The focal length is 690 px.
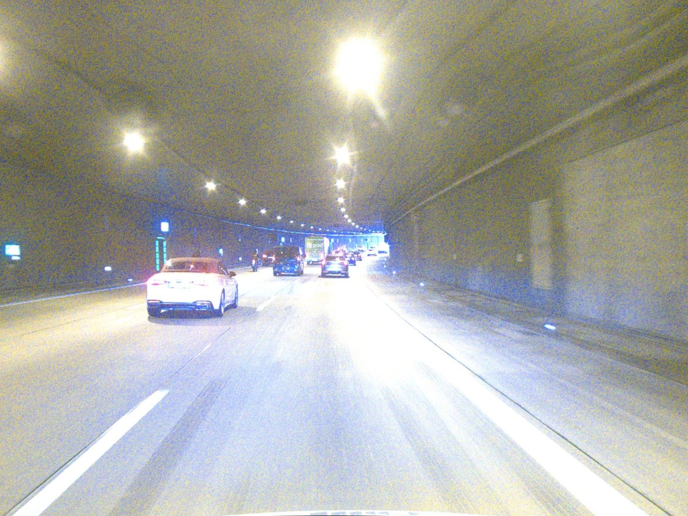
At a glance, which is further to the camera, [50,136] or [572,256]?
[50,136]

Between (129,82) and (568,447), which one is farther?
(129,82)

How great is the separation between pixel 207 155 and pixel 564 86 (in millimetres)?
15200

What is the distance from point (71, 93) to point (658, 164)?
14.5m

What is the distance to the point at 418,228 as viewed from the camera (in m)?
42.3

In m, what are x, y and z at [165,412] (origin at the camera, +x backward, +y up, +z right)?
(-6.76, -1.44, -1.75)

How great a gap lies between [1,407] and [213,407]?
2080mm

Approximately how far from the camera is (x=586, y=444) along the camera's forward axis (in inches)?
231

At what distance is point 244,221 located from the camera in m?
72.5

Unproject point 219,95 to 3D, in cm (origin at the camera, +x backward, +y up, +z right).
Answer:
(-1917, 430, -344)

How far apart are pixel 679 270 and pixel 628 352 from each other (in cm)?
144

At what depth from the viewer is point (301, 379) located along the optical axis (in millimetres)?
8722

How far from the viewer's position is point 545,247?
17243mm

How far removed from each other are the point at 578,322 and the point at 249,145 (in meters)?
14.2

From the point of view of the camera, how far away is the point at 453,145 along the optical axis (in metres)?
26.1

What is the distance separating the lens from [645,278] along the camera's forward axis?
39.4 feet

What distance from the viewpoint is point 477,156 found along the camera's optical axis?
80.3 feet

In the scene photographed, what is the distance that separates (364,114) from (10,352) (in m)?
14.2

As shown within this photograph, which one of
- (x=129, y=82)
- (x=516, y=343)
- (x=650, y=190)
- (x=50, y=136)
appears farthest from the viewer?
(x=50, y=136)

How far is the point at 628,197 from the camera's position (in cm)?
1249

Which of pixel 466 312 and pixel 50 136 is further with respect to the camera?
pixel 50 136

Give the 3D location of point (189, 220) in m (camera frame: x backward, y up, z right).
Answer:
(-51.61, 2.66, -11.57)

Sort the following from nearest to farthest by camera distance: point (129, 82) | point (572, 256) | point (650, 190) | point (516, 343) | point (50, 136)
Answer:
point (650, 190) < point (516, 343) < point (572, 256) < point (129, 82) < point (50, 136)
